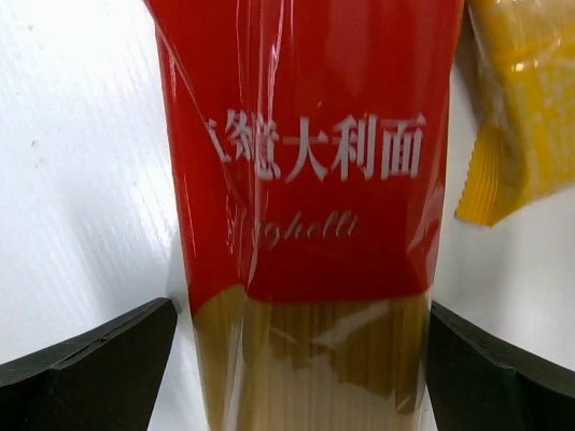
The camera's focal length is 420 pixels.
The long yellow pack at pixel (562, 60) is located 4.1 in from the end effector's fingertips.
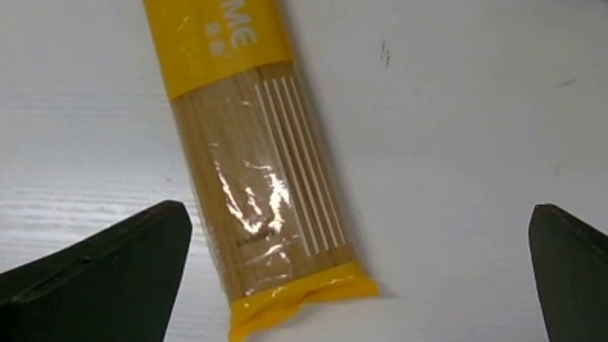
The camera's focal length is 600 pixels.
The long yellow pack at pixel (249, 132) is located 8.8 in from the end effector's fingertips.
